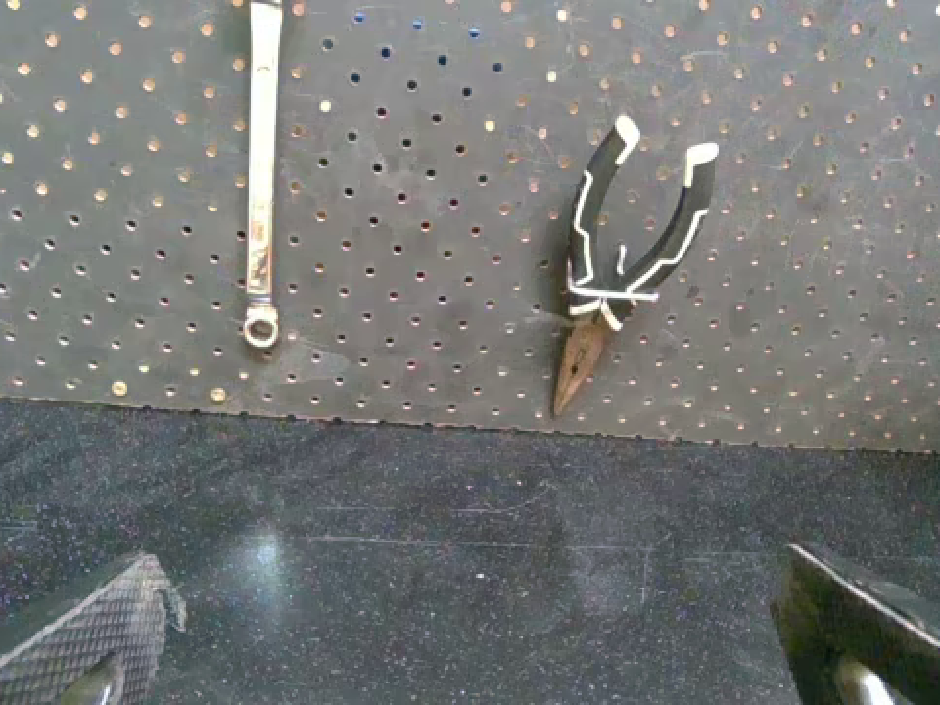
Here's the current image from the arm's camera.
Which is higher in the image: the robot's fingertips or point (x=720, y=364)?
point (x=720, y=364)

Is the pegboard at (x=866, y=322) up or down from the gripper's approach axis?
down

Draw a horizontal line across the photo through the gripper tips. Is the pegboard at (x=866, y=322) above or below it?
above

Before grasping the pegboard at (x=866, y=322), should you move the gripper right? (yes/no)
yes

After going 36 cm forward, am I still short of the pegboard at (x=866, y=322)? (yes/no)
no

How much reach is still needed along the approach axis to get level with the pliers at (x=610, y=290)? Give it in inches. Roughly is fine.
about 9 in

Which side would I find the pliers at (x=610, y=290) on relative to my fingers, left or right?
right

